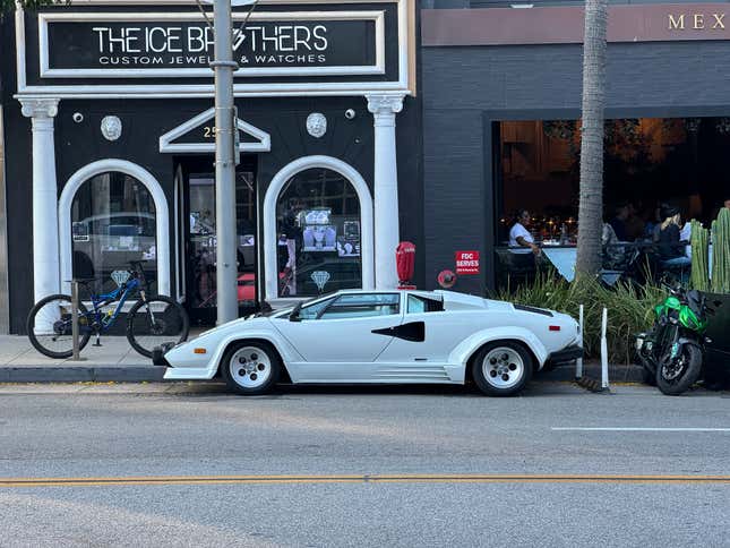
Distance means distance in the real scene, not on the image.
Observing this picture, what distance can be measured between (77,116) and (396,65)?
4.95 meters

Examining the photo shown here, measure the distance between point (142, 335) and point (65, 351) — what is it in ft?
3.34

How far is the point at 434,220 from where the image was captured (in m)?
16.8

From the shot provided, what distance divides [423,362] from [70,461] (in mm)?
4560

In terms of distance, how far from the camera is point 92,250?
16.6 m

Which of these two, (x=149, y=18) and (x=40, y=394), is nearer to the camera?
(x=40, y=394)

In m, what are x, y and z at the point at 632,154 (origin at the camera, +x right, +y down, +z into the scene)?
(4.54, -2.03, 18.17)

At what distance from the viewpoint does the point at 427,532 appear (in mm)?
6152

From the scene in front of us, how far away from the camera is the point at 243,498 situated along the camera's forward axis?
22.7 ft

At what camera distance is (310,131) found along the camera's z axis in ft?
54.4

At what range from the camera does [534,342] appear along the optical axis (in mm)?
11586

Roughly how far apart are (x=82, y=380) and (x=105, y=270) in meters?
3.92

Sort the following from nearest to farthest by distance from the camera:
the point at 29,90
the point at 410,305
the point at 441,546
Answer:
the point at 441,546
the point at 410,305
the point at 29,90

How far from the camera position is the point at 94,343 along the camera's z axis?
1502cm

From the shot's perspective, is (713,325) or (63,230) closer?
(713,325)

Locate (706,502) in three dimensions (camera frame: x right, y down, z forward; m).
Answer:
(2.18, 1.45, 6.81)

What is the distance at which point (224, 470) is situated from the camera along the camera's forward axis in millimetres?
7758

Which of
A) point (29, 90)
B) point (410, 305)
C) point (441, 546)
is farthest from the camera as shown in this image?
point (29, 90)

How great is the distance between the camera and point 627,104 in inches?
657

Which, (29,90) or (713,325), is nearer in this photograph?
(713,325)

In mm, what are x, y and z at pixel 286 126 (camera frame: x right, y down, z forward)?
(-1213, -2294, 16594)

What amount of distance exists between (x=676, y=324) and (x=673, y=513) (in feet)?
18.3

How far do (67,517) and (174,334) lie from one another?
23.9 ft
